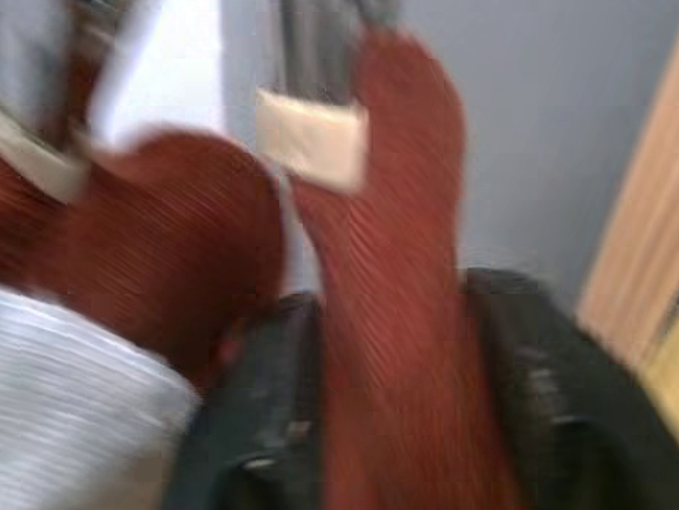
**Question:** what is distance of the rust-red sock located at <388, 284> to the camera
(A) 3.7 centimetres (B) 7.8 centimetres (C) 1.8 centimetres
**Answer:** (B)

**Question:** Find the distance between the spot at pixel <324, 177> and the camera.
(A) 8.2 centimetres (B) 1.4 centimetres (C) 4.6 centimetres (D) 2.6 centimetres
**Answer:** (A)

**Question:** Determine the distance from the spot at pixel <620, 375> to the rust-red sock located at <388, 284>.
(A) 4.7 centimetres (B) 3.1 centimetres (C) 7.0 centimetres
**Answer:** (B)

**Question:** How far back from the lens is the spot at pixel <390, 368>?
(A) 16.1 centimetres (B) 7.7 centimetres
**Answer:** (B)

